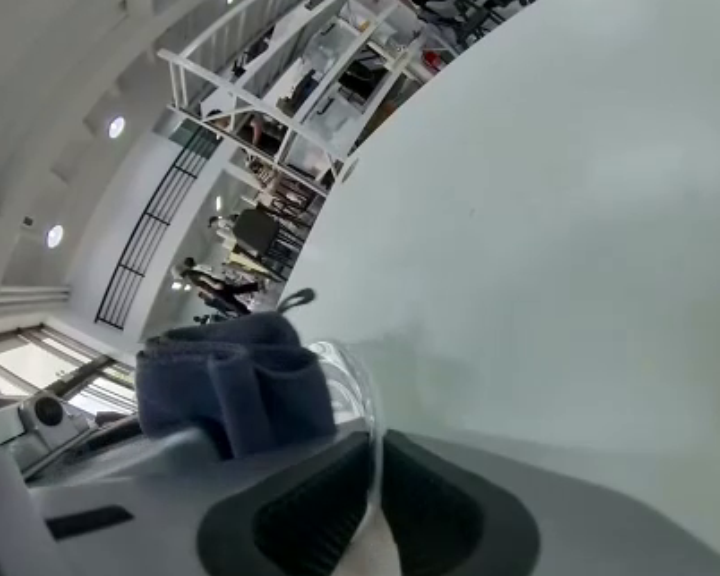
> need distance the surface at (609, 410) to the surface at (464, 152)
Roughly 198 mm.
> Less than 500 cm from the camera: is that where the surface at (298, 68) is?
Yes.
